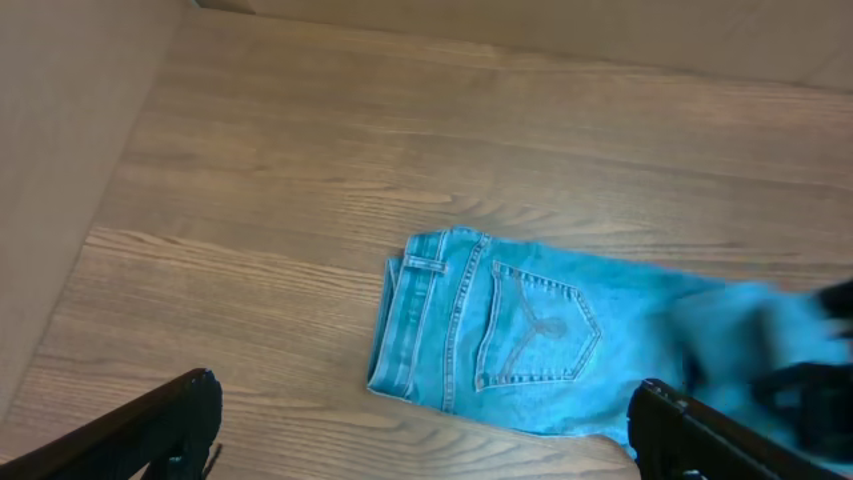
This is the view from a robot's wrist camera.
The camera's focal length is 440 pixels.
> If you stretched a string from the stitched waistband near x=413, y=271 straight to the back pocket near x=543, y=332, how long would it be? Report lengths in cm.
17.0 cm.
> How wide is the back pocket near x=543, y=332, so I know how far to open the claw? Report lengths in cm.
12.7 cm.
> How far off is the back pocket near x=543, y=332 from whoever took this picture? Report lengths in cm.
50.7 cm.
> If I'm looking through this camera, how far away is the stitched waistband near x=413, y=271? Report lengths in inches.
21.1 in.
